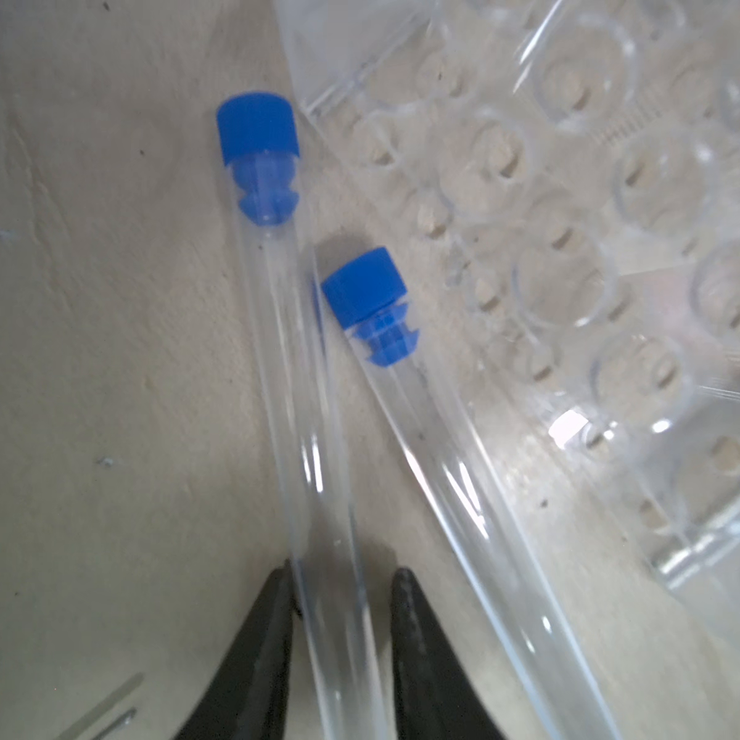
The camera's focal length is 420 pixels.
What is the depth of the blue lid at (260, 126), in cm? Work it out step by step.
Real span ≈ 1.6 cm
Edges: (219, 131), (294, 122)
Span in pixels = √((294 − 219)² + (131 − 122)²) = 76 px
Distance = focal length × real span / span in pixels = 420 × 1.6 / 76 = 8.8 cm
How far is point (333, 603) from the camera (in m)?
0.096
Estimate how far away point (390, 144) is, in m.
0.090
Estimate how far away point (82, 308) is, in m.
0.094
